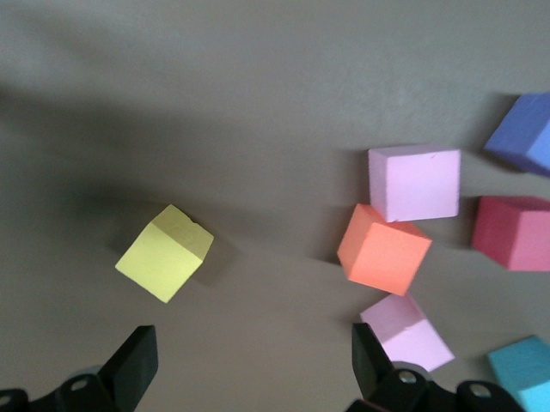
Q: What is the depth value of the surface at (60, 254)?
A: approximately 368 mm
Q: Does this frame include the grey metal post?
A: nope
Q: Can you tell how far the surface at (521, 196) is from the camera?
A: approximately 353 mm
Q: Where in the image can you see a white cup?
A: No white cup in view, so I can't say.
